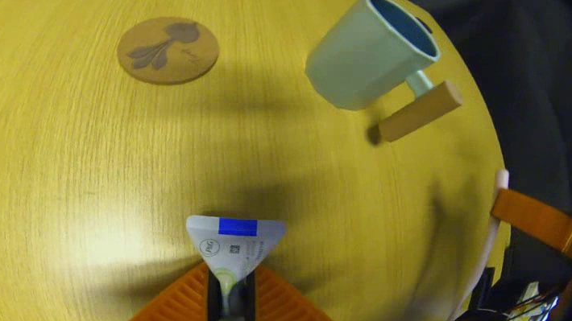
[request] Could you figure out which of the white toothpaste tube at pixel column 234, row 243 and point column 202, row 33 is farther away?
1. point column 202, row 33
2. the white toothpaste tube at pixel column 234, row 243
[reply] 1
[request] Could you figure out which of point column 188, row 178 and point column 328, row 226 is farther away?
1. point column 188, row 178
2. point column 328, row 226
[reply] 2
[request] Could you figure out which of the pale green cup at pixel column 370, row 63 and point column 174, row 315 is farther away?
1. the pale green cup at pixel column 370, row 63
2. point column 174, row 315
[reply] 1
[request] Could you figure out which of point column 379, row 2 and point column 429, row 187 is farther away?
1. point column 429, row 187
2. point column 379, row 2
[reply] 1
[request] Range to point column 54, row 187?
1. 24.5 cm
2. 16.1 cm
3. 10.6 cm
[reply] 3
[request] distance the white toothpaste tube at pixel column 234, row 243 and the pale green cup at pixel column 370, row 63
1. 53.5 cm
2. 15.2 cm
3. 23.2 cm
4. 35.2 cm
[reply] 2
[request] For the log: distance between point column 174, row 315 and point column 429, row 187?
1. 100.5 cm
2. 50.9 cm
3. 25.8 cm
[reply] 3
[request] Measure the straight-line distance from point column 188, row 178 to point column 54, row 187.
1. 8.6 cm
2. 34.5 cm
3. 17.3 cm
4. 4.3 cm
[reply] 1
